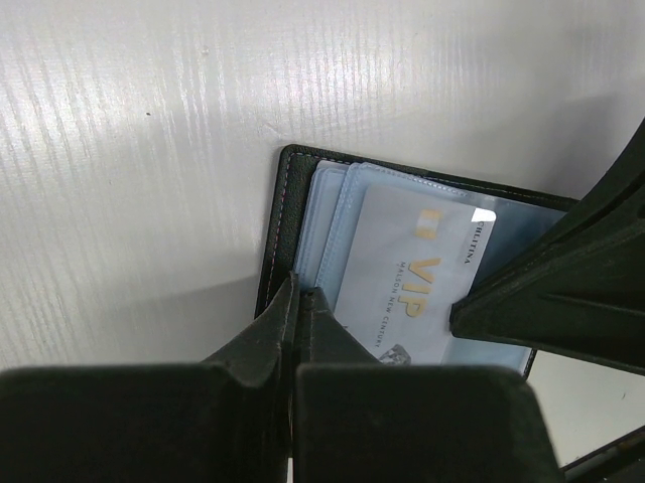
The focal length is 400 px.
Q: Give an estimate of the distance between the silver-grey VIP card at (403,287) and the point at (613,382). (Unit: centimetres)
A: It's about 20.2 cm.
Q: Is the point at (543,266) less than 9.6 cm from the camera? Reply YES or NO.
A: NO.
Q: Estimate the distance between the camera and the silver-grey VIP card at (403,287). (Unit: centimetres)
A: Depth: 15.9 cm.
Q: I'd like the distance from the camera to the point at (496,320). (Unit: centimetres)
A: Looks like 15.7 cm.
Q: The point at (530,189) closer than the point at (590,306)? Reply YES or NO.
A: NO.
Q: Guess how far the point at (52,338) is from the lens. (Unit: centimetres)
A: 13.1 cm.
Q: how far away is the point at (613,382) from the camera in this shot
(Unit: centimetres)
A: Looks like 25.9 cm.
